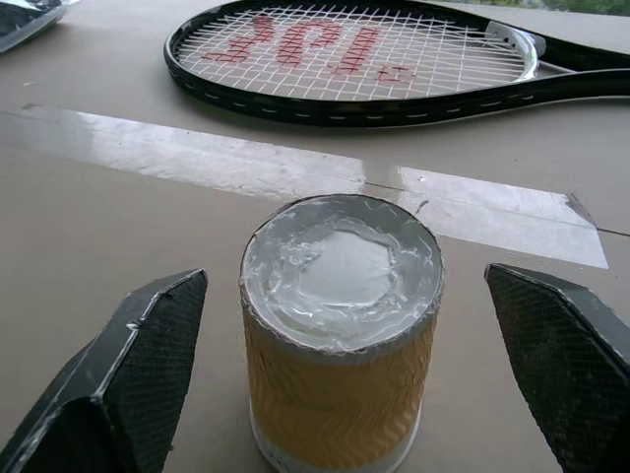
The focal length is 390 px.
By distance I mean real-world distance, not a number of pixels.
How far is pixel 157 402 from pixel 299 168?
0.18 metres

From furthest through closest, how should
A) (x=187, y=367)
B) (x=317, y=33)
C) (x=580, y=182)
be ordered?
(x=317, y=33) > (x=580, y=182) > (x=187, y=367)

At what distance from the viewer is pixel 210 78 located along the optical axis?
1.029 feet

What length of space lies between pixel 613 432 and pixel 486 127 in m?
0.23

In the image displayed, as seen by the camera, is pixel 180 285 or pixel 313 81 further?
pixel 313 81

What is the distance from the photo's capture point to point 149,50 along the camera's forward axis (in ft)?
1.22

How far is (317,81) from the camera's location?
0.993 ft

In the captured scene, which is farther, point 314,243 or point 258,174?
point 258,174

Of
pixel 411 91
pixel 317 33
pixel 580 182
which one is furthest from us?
pixel 317 33

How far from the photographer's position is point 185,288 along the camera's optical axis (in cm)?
8.6

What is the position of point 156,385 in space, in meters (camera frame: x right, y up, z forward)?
(-0.028, -0.027, 0.069)

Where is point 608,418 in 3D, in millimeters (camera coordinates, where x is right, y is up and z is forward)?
(47, -28, 60)

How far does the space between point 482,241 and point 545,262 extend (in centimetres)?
2.9

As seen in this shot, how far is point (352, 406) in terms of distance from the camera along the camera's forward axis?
92 millimetres

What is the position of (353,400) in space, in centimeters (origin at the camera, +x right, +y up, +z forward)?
(1.0, -3.8, 9.1)

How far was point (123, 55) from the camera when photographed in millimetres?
367

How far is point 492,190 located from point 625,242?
0.214 ft

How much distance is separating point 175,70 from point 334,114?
14.1cm

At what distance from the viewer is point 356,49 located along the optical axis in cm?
33.8

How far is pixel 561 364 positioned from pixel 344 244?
0.05m

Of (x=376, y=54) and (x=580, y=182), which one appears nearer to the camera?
(x=580, y=182)

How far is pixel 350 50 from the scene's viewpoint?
0.34 m

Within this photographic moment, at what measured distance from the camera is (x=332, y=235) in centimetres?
10.1
